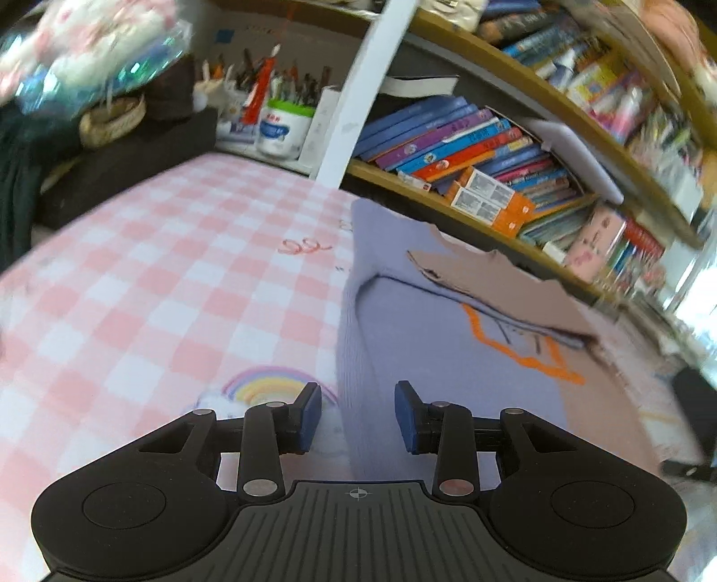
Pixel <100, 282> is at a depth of 169 mm.
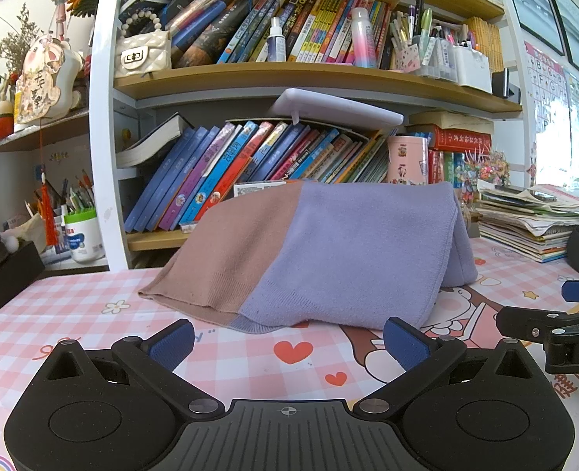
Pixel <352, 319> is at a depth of 253 mm.
